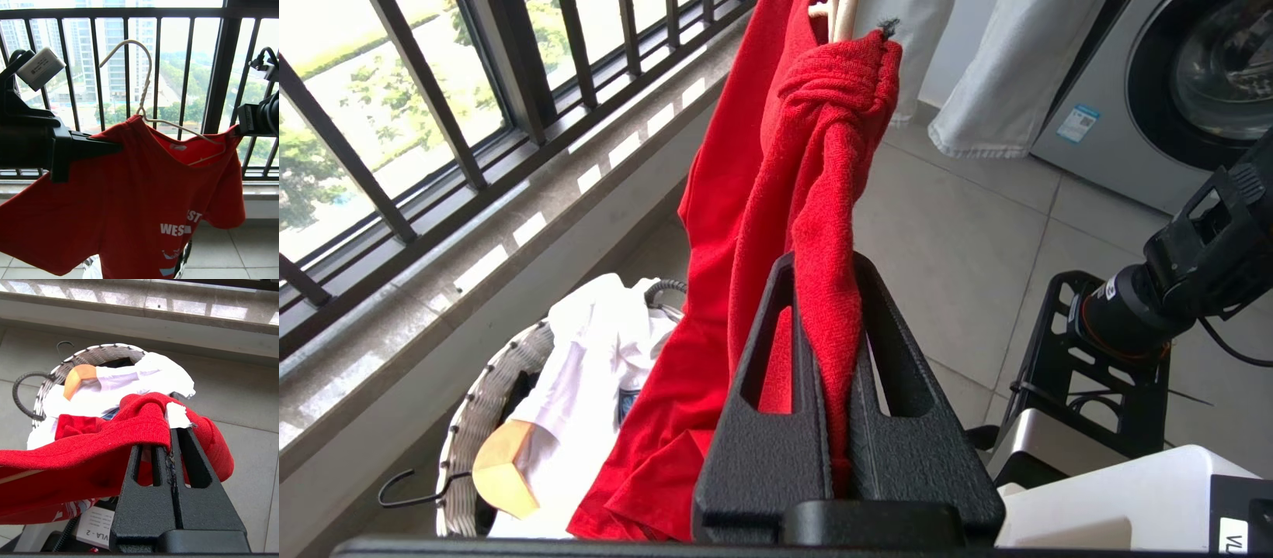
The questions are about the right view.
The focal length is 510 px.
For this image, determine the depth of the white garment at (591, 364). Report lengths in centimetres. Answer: 64.1 centimetres or so.
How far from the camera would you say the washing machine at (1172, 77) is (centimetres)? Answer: Roughly 116.5 centimetres.
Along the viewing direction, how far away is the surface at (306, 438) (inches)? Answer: Roughly 24.5 inches.
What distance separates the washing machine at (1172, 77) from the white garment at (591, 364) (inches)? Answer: Straight line: 55.3 inches.
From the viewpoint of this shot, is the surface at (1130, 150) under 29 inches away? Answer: Nope.
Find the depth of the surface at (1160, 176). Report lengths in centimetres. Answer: Estimated at 131.5 centimetres.
